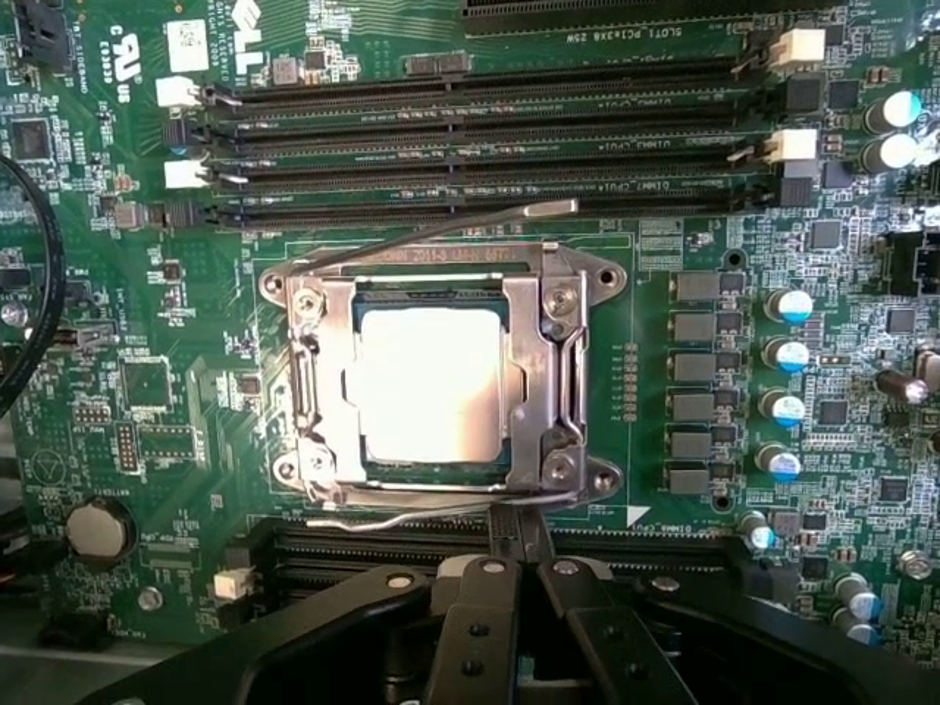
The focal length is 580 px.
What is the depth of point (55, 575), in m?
0.20
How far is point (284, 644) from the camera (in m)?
0.08
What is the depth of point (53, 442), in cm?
18.7
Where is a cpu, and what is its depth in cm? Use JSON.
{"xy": [436, 385], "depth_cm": 15.7}
